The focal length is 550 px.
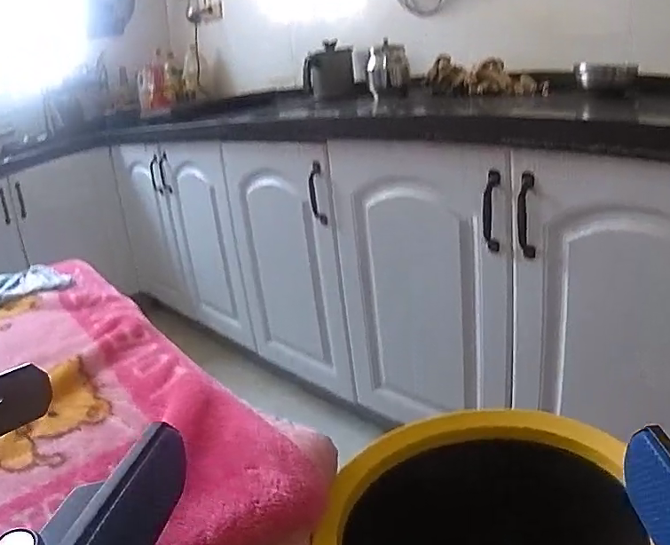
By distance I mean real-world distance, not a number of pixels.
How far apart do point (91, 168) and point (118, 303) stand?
136.7 centimetres

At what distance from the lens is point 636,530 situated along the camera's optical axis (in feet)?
1.110

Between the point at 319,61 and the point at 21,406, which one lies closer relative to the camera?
the point at 21,406

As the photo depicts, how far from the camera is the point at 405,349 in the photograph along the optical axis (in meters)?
1.031

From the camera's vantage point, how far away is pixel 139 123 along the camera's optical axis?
1.684m

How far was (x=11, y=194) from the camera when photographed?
1.657m

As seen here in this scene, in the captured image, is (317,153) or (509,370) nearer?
(509,370)

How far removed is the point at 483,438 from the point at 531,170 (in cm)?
40.2

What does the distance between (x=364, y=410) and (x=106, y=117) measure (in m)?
1.711

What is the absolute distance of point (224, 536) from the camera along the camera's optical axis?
31.7 centimetres

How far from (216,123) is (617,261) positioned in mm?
956

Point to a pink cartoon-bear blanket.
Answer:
(166,410)

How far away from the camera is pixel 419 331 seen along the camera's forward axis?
98.9 centimetres

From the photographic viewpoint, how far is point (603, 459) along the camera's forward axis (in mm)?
396

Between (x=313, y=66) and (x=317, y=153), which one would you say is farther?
(x=313, y=66)

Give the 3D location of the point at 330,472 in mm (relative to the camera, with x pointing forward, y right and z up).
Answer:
(397, -6, -152)

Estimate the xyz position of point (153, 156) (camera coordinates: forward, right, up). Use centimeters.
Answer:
(162.8, -57.9, 36.1)

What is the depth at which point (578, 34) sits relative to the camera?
1.074 metres
